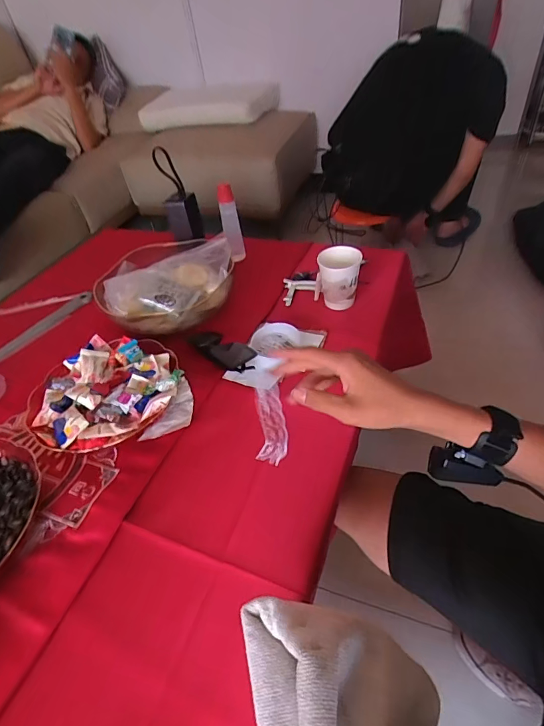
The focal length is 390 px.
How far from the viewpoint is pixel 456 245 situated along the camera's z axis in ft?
4.684

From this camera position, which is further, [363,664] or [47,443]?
[47,443]

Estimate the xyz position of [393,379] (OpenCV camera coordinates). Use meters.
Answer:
(0.119, 0.017, 0.380)

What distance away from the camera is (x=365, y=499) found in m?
0.567

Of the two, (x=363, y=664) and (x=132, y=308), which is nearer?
(x=363, y=664)

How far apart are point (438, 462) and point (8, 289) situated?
115.5 cm

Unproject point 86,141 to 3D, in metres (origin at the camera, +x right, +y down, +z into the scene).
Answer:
(-0.676, -0.806, 1.410)

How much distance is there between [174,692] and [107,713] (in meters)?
0.056

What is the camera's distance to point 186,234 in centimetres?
80.5

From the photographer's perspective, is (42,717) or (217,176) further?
(217,176)

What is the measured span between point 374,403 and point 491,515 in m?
0.310

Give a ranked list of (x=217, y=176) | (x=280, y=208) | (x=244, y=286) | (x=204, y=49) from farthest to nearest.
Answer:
(x=204, y=49)
(x=280, y=208)
(x=217, y=176)
(x=244, y=286)

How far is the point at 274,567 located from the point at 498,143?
1787 mm

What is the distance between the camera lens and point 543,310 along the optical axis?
1.053 meters

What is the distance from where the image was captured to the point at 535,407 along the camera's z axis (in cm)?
110.2

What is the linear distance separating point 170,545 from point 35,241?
1.373 metres

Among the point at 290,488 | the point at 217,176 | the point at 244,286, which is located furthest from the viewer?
the point at 217,176

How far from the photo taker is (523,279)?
1.651 m

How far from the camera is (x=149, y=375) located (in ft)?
1.720

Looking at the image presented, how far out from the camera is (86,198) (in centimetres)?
136.8

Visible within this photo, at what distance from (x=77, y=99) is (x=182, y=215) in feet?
3.159

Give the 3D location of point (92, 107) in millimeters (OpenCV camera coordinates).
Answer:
(-633, -901, 1363)

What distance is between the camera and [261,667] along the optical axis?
0.291 m
